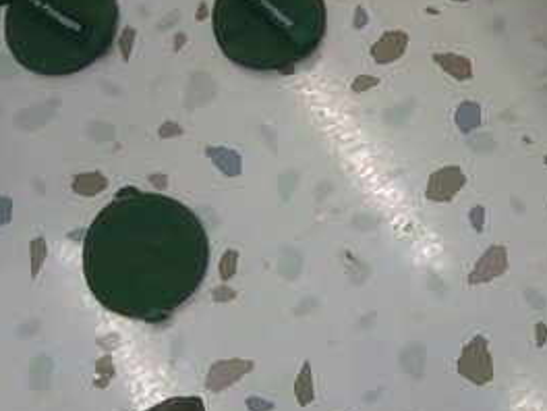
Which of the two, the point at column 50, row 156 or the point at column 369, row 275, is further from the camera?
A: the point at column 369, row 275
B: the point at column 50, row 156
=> B
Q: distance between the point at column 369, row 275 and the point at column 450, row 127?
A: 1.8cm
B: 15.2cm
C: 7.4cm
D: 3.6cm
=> C
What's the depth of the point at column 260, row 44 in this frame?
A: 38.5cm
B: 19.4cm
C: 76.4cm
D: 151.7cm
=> A
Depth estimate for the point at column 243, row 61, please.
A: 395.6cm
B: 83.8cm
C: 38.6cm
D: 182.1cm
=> C
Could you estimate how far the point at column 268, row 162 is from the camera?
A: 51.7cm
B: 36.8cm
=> B
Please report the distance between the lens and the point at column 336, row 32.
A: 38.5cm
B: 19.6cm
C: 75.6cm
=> A
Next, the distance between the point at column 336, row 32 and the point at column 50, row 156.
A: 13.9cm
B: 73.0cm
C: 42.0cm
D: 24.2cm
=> A
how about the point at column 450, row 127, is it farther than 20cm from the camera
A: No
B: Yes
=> B
